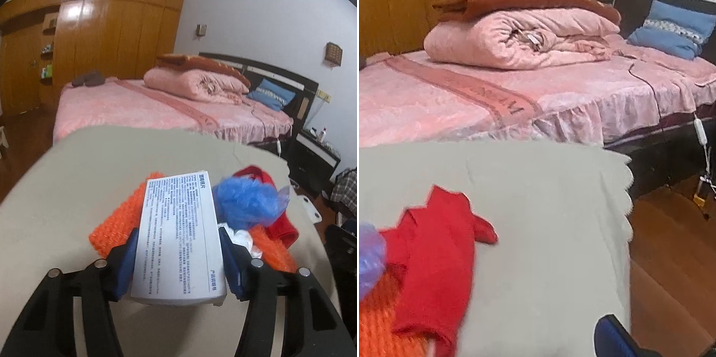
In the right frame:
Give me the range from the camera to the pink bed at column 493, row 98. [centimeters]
82.7cm
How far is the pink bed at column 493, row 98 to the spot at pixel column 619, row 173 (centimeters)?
53.6cm
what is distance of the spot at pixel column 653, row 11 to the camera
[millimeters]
1569mm
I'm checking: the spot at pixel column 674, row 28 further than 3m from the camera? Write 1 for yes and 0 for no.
0
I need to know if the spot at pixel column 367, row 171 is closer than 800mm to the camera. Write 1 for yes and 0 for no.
1
